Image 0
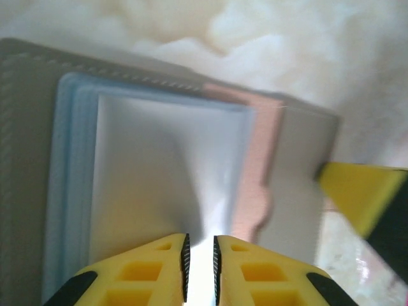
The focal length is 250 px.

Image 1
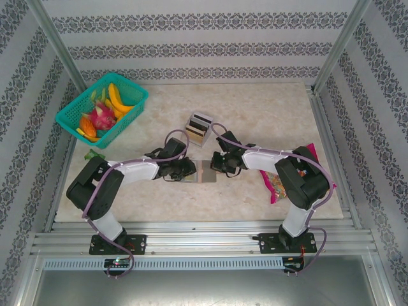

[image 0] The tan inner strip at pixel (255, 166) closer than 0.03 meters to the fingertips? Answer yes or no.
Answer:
no
